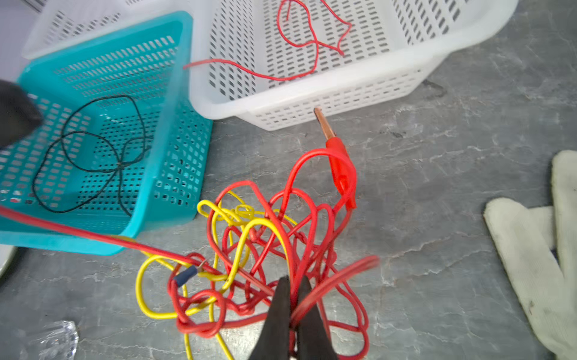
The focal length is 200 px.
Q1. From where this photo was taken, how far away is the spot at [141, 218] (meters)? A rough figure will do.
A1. Maybe 0.17 m.

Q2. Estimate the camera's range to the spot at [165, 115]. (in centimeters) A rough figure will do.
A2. 20 cm.

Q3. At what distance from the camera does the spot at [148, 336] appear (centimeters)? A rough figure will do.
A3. Its depth is about 25 cm.

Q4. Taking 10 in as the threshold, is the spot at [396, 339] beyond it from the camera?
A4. no

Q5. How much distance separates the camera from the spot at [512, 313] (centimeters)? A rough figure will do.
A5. Approximately 17 cm.

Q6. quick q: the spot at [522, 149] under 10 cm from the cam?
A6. no

